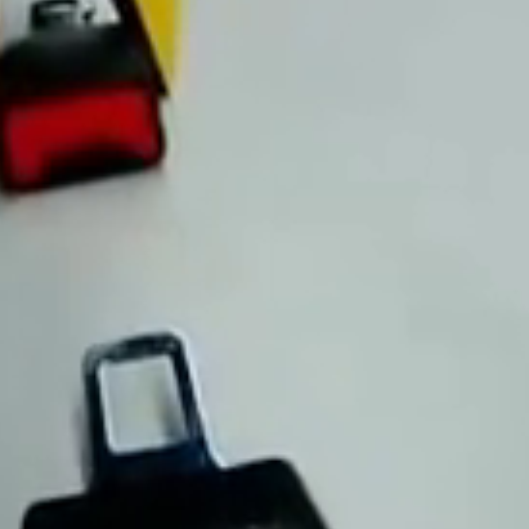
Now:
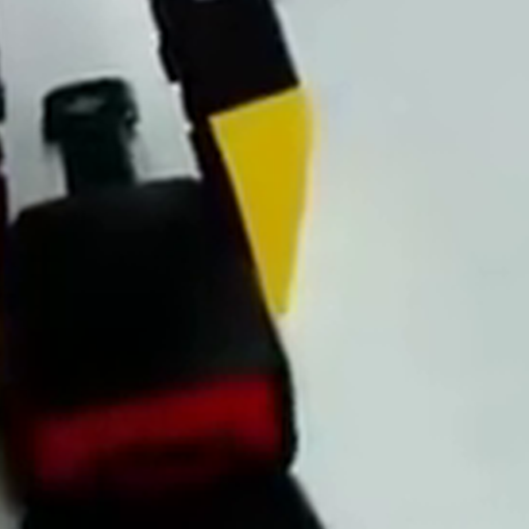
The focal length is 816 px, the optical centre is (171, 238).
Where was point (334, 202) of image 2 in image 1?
[214, 56]
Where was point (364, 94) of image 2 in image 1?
[246, 3]
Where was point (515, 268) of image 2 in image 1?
[335, 79]
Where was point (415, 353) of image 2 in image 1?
[257, 119]
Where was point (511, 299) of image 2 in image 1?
[329, 94]
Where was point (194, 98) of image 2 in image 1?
out of view
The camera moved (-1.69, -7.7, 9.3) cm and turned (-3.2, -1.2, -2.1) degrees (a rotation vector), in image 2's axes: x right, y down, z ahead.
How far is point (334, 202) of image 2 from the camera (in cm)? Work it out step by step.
In image 1: (214, 56)
Lens distortion: small
Corrected for the turn = (214, 56) rotated by (3.2, 1.2, 2.1) degrees = (239, 9)
Parallax in y = 9 - 202 = -193 px
Pixels from centre = 9 - 238 = -229 px
Depth = (focal length * move down - pixels from centre * move ahead) / parallax = (816 * (-7.7) - (-229) * 9.3) / (-193) = (-6283.2 - (-2129.7)) / (-193) = -4153.5 / (-193) = 21.5 cm
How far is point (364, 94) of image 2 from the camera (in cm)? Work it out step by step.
In image 1: (246, 3)
Lens distortion: too large to triangulate
Depth ~ 25.2 cm
